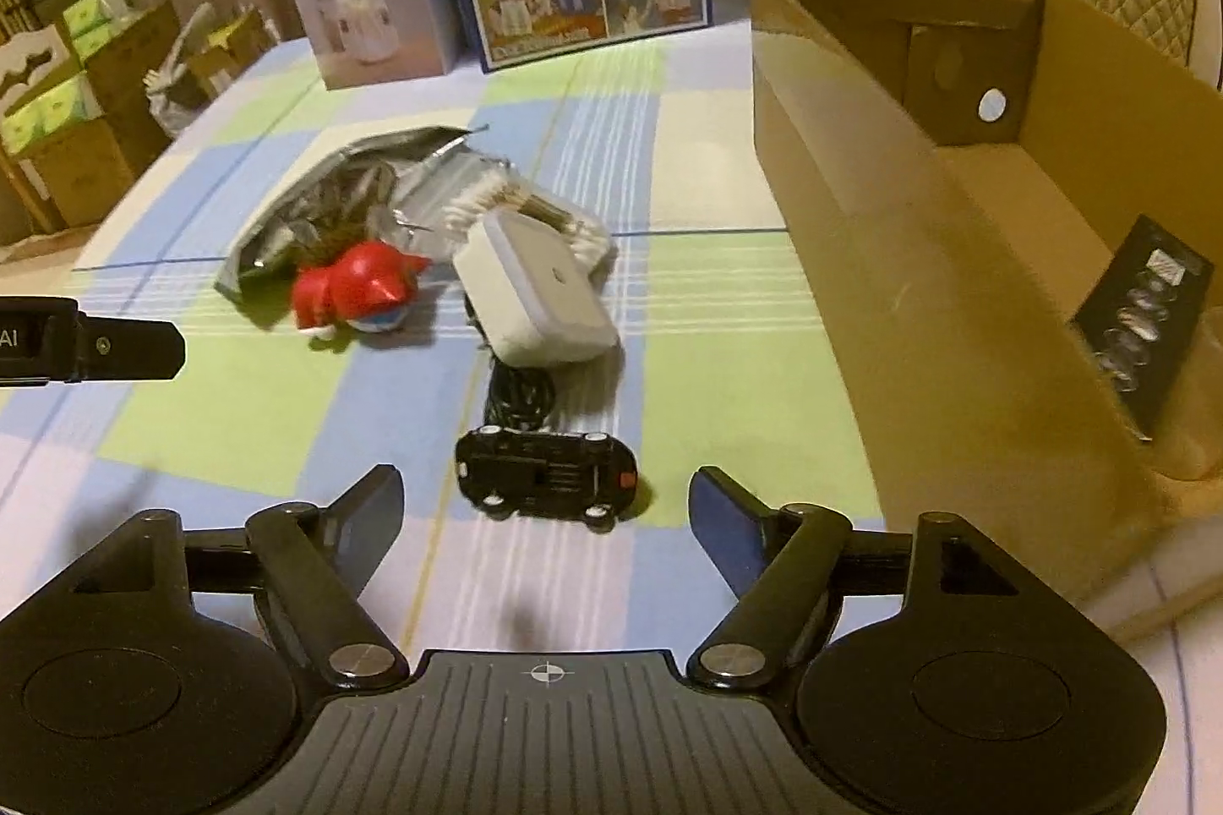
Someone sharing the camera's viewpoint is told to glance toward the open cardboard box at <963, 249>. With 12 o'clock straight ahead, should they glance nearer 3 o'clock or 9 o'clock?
3 o'clock

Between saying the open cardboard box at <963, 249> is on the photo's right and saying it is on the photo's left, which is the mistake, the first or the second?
the second

